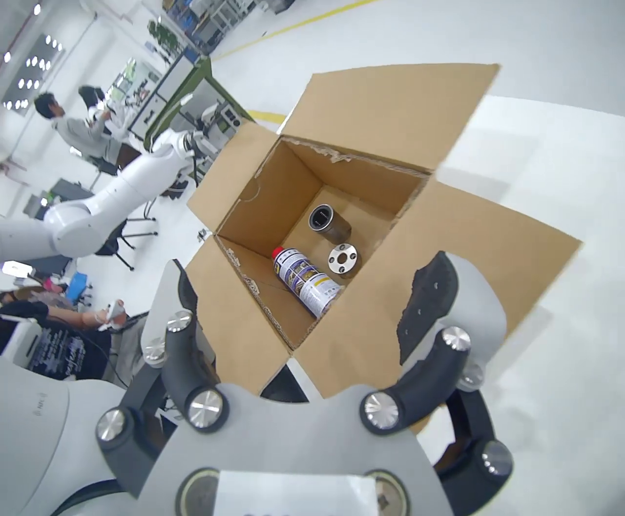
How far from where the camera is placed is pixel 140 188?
1.766ft

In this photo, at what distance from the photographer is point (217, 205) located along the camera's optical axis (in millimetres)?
476

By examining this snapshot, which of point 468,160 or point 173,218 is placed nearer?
point 468,160

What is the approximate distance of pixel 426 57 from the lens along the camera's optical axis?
1.43 metres

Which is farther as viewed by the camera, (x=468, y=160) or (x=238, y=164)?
(x=238, y=164)

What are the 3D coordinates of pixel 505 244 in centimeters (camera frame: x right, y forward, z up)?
(15.0, 16.7, 0.4)

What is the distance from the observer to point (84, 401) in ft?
1.14

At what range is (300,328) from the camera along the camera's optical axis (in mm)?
308

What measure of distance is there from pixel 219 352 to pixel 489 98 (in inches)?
23.30

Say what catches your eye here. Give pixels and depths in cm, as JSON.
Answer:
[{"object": "cylinder", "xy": [330, 225], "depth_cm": 39.9}, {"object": "flange", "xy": [343, 260], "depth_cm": 42.4}, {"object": "can", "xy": [305, 280], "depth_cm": 39.4}]

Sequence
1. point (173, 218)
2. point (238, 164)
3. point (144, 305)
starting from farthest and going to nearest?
1. point (173, 218)
2. point (144, 305)
3. point (238, 164)

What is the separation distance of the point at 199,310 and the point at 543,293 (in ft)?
1.35

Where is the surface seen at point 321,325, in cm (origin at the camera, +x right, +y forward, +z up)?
(1.5, 24.2, -7.9)

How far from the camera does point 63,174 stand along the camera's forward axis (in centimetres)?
434.9

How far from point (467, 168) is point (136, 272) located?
3334mm

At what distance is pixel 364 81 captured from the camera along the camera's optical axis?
320mm

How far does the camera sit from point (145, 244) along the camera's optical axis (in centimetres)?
293.4

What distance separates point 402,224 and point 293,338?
6.86 inches
